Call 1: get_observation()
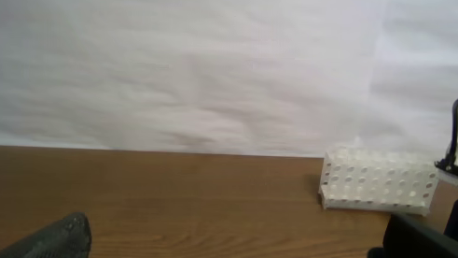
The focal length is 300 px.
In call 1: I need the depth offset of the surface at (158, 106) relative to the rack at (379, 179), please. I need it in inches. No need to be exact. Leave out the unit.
6

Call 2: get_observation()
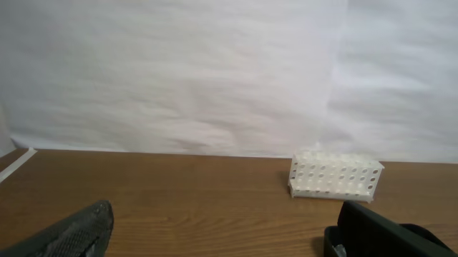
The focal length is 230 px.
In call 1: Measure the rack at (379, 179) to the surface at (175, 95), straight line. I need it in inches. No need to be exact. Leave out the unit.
16

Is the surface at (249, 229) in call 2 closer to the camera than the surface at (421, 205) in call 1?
yes

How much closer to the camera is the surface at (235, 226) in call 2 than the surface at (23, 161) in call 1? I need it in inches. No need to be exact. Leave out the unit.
8

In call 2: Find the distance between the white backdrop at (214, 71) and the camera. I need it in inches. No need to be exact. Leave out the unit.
23

